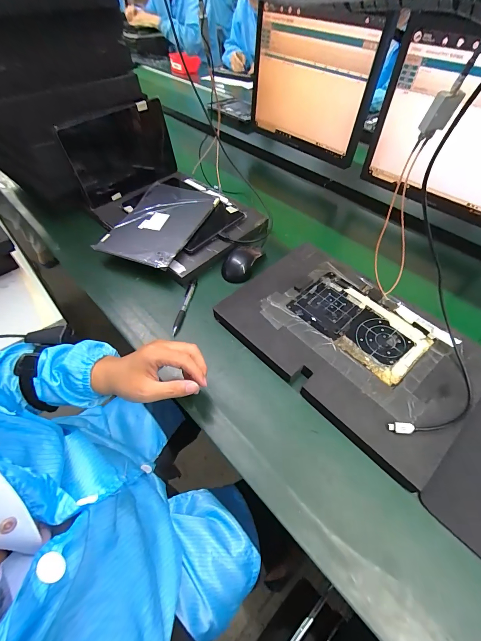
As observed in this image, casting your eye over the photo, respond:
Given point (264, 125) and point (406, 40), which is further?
point (264, 125)

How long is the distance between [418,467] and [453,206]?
59.5 cm

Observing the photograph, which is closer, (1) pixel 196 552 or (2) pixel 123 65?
(1) pixel 196 552

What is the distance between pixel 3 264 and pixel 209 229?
53.6 cm

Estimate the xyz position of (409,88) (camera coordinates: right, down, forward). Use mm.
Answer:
(341, -471, 596)

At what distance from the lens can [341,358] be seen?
1.489ft

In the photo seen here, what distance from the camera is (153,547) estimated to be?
0.396m

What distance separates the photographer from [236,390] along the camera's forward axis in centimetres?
44.5

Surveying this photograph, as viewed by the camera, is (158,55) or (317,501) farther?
(158,55)

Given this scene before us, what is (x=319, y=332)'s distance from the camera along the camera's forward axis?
485 mm

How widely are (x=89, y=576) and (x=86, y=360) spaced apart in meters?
0.230

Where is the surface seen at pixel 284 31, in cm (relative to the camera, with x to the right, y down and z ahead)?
(10.4, -68.3, 69.4)

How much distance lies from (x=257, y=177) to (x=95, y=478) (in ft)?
3.009

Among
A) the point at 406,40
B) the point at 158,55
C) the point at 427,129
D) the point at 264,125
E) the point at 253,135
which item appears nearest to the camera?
the point at 427,129

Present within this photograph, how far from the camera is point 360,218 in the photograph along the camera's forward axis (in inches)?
32.31

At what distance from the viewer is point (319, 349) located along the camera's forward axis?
0.465 m

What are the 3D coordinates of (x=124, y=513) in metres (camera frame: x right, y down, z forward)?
(-0.143, 0.238, 0.362)

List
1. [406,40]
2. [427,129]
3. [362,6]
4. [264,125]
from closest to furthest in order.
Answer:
[427,129]
[362,6]
[406,40]
[264,125]

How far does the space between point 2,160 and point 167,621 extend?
989 mm

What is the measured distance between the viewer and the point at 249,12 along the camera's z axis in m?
1.344

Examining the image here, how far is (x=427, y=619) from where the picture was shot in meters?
0.305

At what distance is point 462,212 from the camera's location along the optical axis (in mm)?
660

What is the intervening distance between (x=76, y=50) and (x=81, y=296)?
115.5cm
